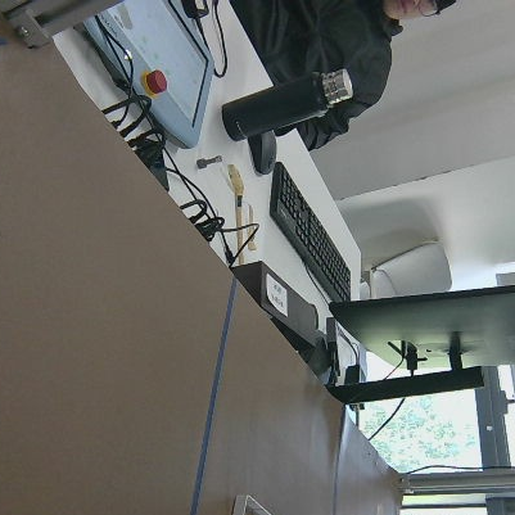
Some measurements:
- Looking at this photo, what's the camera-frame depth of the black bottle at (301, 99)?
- About 101.0 centimeters
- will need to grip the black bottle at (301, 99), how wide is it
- About 6.8 centimeters
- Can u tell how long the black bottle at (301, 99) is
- About 22.7 centimeters
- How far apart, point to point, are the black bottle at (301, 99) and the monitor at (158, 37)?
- About 27.0 centimeters
